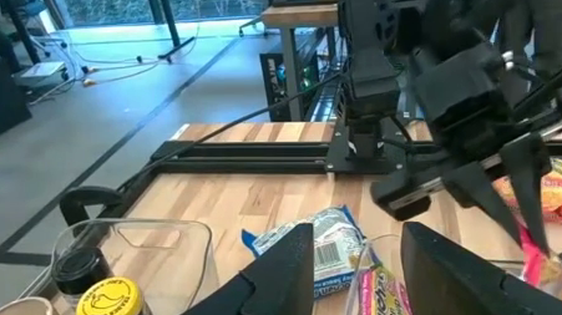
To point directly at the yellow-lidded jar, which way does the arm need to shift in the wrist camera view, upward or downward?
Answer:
Down, as the camera sees it.
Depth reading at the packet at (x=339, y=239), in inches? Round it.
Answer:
Its depth is about 18 in.
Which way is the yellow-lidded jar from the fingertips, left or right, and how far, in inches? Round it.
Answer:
Approximately 7 in left.
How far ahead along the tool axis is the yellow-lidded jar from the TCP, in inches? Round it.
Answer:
7 in.
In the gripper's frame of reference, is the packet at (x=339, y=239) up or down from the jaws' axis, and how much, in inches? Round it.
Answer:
It's 7 in down.
